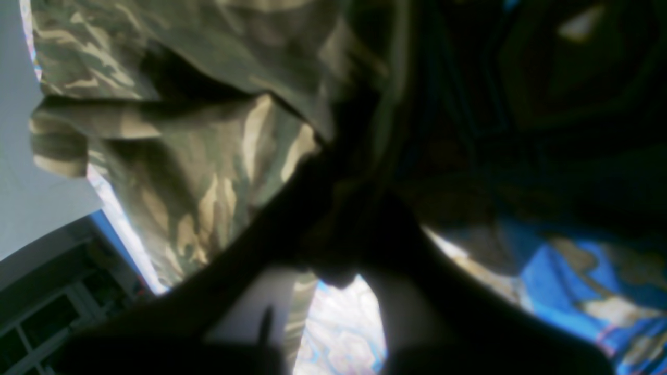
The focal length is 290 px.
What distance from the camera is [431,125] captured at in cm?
9.1

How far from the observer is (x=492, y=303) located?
2.05 inches

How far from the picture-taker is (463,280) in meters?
0.058

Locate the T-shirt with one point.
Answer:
(208, 172)
